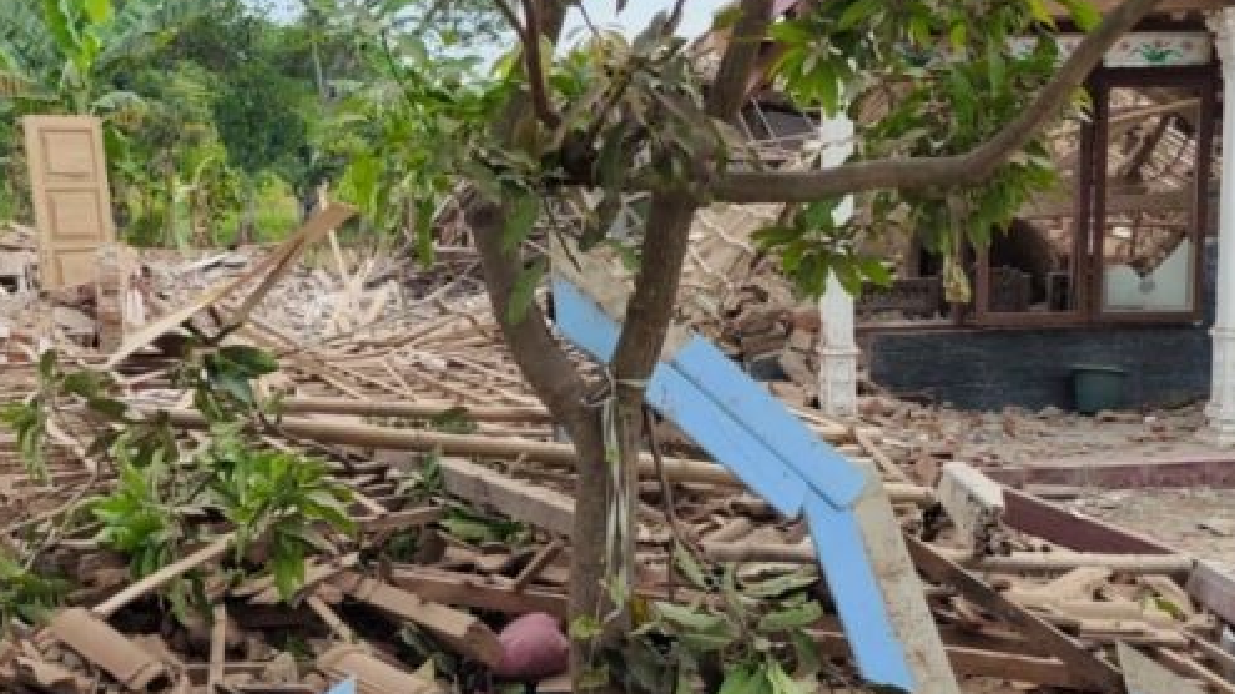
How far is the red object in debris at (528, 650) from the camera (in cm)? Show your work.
Edge pixels: (497, 643), (570, 643)
Actual size ≈ 21.7 cm
Size in pixels = 570 - 497 = 73 px
Focal length ≈ 1540 px
Distance = focal length * actual size / size in pixels = 1540 * 21.7 / 73 = 457.8 cm
